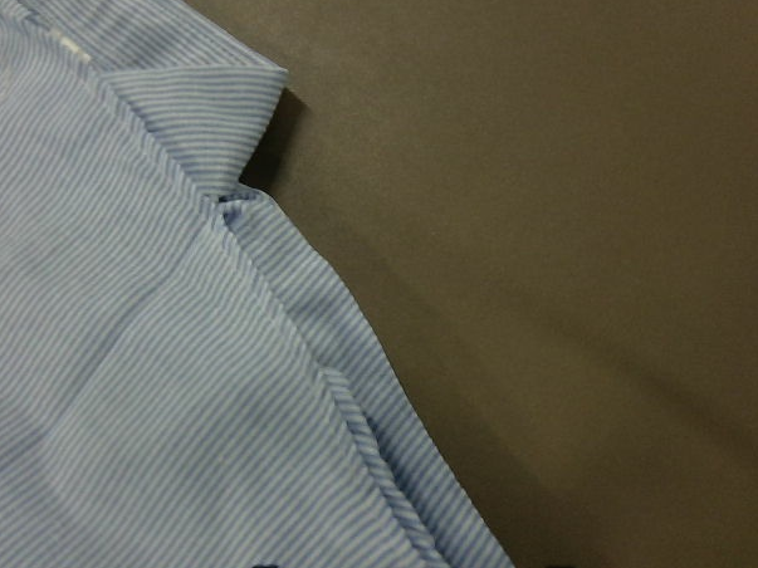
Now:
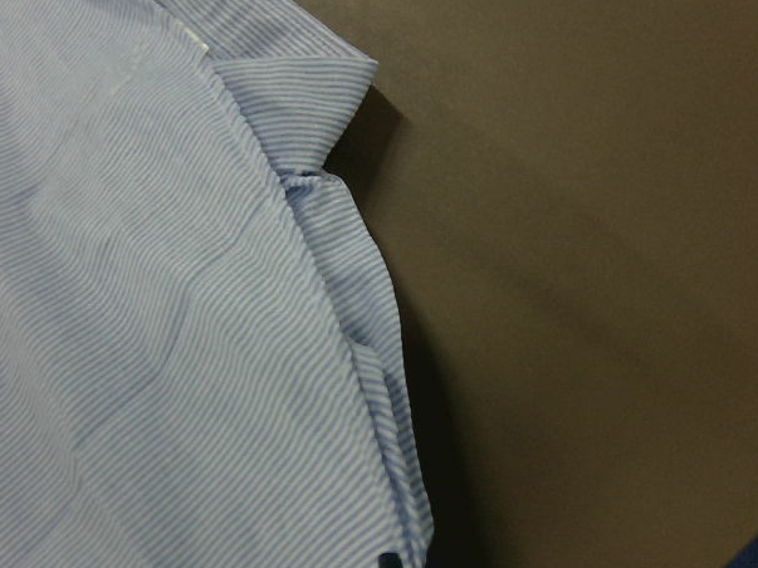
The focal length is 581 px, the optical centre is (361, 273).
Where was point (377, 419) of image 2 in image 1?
moved
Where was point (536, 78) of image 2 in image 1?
[521, 155]
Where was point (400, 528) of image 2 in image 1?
out of view
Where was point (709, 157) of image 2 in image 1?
[733, 257]
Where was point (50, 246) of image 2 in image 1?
out of view
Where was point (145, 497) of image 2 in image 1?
out of view
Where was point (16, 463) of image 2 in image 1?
out of view
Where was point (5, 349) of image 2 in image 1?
out of view
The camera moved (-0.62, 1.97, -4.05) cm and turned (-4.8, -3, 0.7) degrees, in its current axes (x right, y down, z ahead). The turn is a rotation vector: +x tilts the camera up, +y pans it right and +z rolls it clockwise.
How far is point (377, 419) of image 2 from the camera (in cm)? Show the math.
Same point in image 1: it moved, so can't triangulate
Depth: about 17.5 cm
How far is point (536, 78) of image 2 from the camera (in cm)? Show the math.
Same point in image 1: (521, 155)
Lens distortion: small
With the camera's turn undone = (521, 155) rotated by (4.8, 3, -0.7) degrees = (556, 99)
Disparity in y = 99 - 78 = 21 px
Pixels from centre = 99 - 273 = -174 px
Depth = (focal length * move down - pixels from centre * move ahead) / disparity = (581 * 1.97 - (-174) * (-4.05)) / 21 = (1144.57 - 704.7) / 21 = 439.87 / 21 = 20.9 cm
